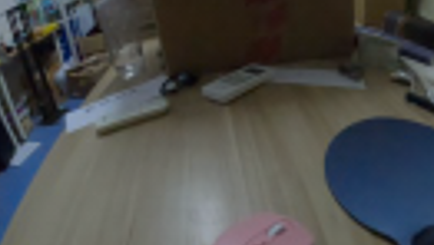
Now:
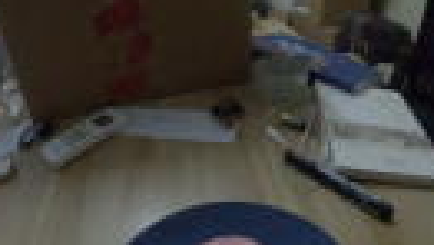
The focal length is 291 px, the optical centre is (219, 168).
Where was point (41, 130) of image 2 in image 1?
[185, 81]
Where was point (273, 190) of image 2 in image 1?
[408, 114]
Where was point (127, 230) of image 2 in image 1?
[323, 135]
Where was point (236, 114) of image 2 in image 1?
[360, 71]
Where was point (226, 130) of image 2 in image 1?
[357, 82]
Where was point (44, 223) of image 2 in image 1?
[238, 137]
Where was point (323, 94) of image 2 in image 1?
[409, 64]
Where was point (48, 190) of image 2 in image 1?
[225, 117]
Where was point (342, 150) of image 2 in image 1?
out of view
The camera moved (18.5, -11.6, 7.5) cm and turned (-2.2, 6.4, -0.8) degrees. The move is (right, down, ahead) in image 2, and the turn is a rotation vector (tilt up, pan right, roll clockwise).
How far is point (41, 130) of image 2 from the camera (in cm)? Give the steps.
In image 1: (185, 81)
Lens distortion: too large to triangulate
Depth by eye ≈ 41.2 cm
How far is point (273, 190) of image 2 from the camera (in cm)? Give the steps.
In image 1: (408, 114)
Lens distortion: too large to triangulate
Depth by eye ≈ 31.6 cm
